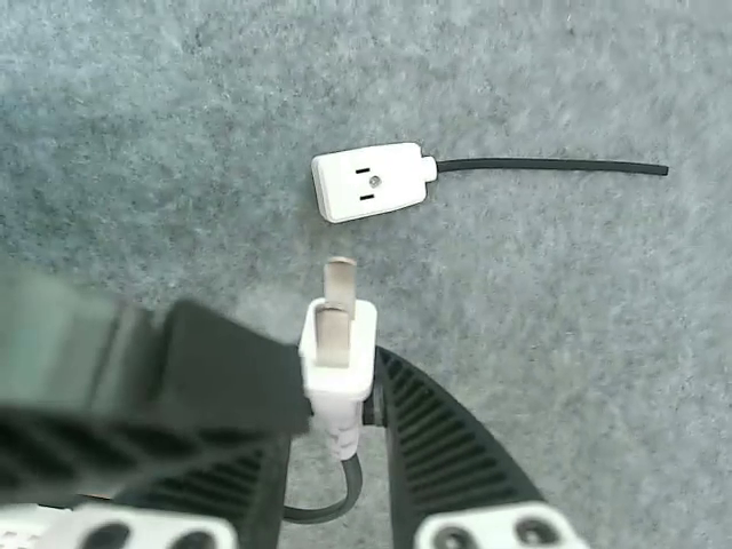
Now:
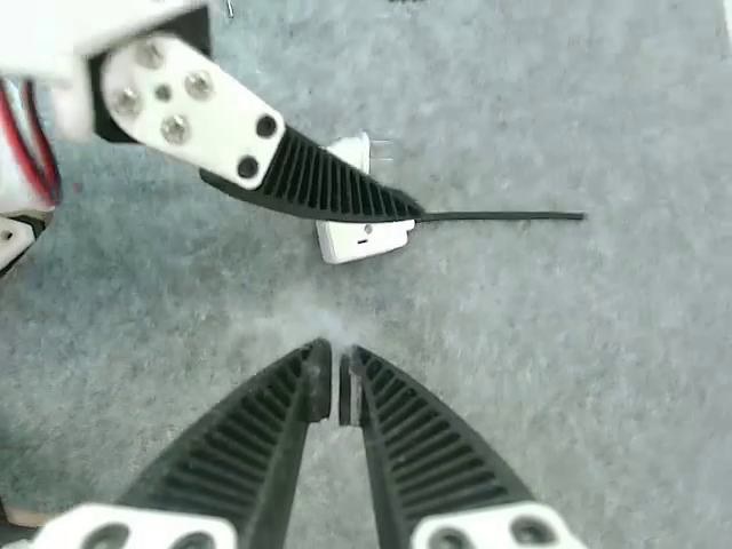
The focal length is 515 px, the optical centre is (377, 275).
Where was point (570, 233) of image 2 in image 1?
[644, 183]
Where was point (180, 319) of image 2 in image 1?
[149, 284]
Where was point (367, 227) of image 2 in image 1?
[374, 179]
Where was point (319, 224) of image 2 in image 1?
[315, 173]
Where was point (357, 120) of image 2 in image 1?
[366, 27]
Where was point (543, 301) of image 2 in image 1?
[597, 267]
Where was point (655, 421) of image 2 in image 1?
[718, 407]
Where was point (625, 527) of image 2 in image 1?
[661, 516]
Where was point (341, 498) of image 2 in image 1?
[338, 475]
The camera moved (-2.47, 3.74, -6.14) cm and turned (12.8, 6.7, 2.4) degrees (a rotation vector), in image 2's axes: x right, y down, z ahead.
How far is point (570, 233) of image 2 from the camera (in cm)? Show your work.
In image 1: (644, 183)
Lens distortion: small
Without the rotation = (644, 183) rotated by (-12.8, -6.7, -2.4) degrees = (567, 292)
Shift in y = 292 - 233 = 59 px
Pixels from centre = 292 - 275 = 17 px
Depth = (focal length · move down - pixels from centre · move ahead) / shift = (515 · 3.74 - 17 · (-6.14)) / 59 = (1926.1 - (-104.38)) / 59 = 2030.48 / 59 = 34.4 cm
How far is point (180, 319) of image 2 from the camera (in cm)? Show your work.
In image 1: (149, 284)
Lens distortion: small
Without the rotation = (149, 284) rotated by (-12.8, -6.7, -2.4) degrees = (67, 418)
Shift in x = 67 - 180 = -113 px
Pixels from centre = 67 - 377 = -310 px
Depth = (focal length · move right - pixels from centre · move ahead) / shift = (515 · (-2.47) - (-310) · (-6.14)) / (-113) = (-1272.05 - 1903.4) / (-113) = -3175.45 / (-113) = 28.1 cm
